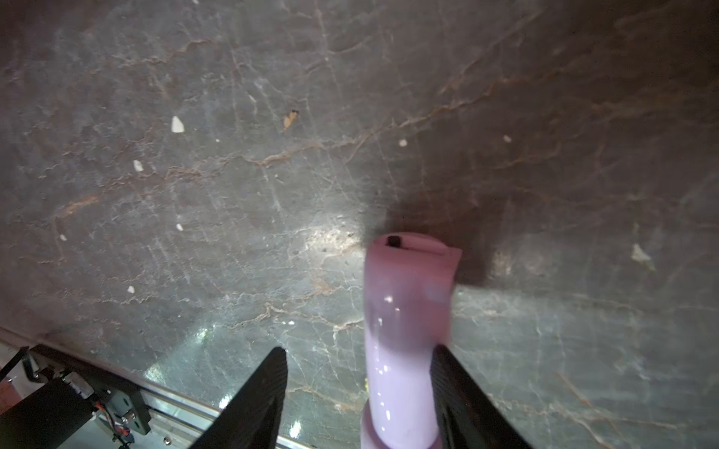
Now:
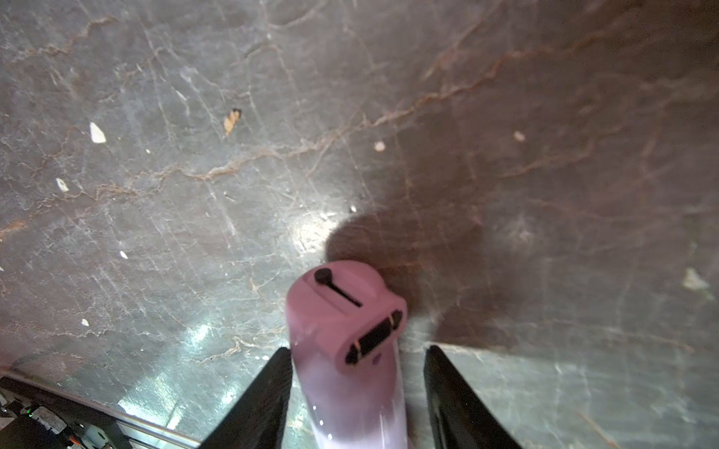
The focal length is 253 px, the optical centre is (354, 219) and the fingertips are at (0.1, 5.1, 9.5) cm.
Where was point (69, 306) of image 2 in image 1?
[119, 273]
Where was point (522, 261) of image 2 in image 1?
[509, 237]
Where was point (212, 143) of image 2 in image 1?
[271, 136]
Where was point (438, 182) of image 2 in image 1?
[446, 171]
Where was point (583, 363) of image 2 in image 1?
[558, 325]
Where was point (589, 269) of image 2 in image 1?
[560, 244]
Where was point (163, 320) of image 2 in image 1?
[204, 287]
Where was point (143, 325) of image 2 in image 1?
[184, 292]
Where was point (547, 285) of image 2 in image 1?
[529, 257]
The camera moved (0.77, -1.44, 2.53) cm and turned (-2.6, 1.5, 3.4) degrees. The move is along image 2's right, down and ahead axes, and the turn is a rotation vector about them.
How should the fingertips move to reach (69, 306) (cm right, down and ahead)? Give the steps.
In image 1: (119, 273)
Lens distortion: small
Without the rotation = (119, 273) rotated by (2.6, -1.5, -3.4) degrees = (112, 276)
Disparity in x = 112 - 69 = 43 px
Pixels from centre = 112 - 354 = -242 px
Depth = (focal length * move right - pixels from centre * move ahead) / disparity = (253 * 0.77 - (-242) * 2.53) / 43 = (194.81 - (-612.26)) / 43 = 807.07 / 43 = 18.8 cm
Right of the camera ~ -21.3 cm
Down from the camera ~ 6.0 cm
From the fingertips = (right, down, depth) - fingertips = (-21.3, 6.0, 18.8) - (0.1, 5.1, 9.5) = (-21.4, 0.9, 9.3) cm
Between the fingers? no
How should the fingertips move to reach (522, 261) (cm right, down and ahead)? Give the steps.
In image 1: (509, 237)
Lens distortion: small
Without the rotation = (509, 237) rotated by (2.6, -1.5, -3.4) degrees = (500, 216)
Disparity in y = 216 - 261 = -45 px
Pixels from centre = 216 - 219 = -3 px
Depth = (focal length * move down - pixels from centre * move ahead) / disparity = (253 * (-1.44) - (-3) * 2.53) / (-45) = (-364.32 - (-7.59)) / (-45) = -356.73 / (-45) = 7.9 cm
Right of the camera = (x - centre x) * depth / focal length = (522 - 354) * 7.9 / 253 = 5.2 cm
Down from the camera = (y - centre y) * depth / focal length = (261 - 219) * 7.9 / 253 = 1.3 cm
From the fingertips = (right, down, depth) - fingertips = (5.2, 1.3, 7.9) - (0.1, 5.1, 9.5) = (5.1, -3.8, -1.6) cm
Between the fingers? no
